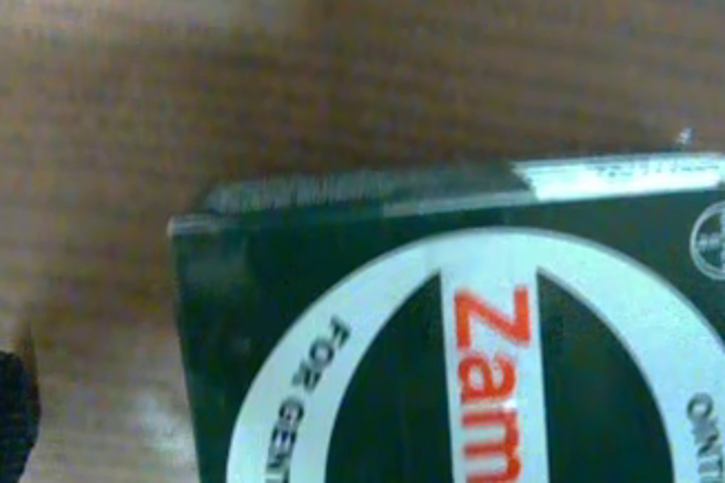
fingertips—the green Zam-Buk box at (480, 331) distance? -> 3.1 centimeters
